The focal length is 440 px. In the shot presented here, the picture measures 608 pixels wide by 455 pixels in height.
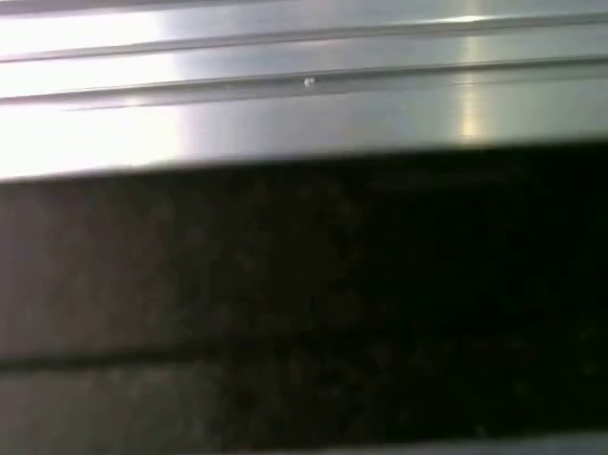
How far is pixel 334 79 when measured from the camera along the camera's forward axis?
177 millimetres

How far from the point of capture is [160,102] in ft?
0.585

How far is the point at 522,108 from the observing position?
17.5 cm

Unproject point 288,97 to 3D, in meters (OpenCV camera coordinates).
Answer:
(-0.006, -0.051, 0.177)

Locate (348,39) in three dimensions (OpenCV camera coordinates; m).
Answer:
(0.018, -0.075, 0.178)

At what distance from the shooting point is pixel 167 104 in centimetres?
17.8

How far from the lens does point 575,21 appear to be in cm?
17.5

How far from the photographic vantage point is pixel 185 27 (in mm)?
178

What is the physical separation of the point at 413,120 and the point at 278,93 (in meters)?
0.054

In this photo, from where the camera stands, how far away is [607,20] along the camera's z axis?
0.174 metres

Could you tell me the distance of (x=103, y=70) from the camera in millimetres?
179

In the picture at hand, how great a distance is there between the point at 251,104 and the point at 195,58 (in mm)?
29

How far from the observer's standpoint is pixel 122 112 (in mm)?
179

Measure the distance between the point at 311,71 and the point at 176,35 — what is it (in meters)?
0.056

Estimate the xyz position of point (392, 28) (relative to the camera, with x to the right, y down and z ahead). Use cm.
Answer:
(3.5, -7.9, 17.7)

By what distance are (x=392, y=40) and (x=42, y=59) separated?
140 millimetres

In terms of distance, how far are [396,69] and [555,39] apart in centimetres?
6.3
